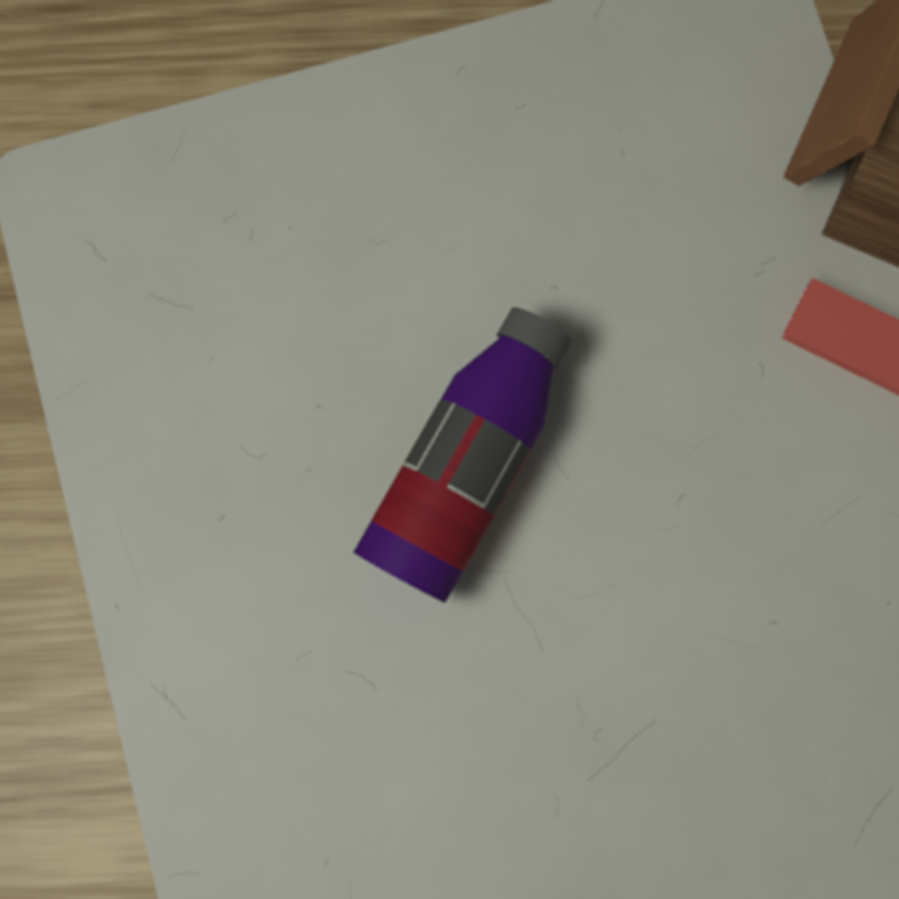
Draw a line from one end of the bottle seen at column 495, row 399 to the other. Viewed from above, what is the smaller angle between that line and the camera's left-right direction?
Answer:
Approx. 60 degrees
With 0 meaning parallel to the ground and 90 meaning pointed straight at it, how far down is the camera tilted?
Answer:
Approx. 80 degrees
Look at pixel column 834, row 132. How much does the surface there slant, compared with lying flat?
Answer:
Approx. 74 degrees
